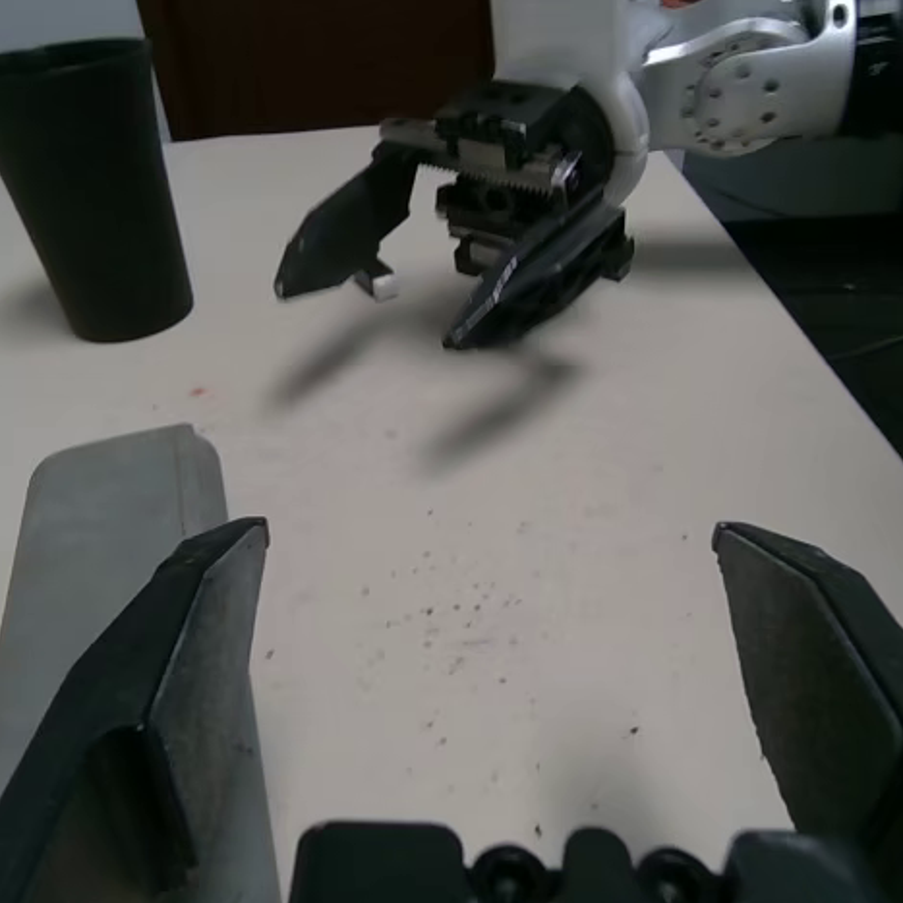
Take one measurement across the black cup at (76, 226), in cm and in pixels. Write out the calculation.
Physical span ≈ 13.2 cm
Edge pixels: (45, 46), (96, 341)
Apparent span = √((96 - 45)² + (341 - 46)²) = 299 px
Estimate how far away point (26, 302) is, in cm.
39.8
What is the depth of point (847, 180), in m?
2.122
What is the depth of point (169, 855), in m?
0.079
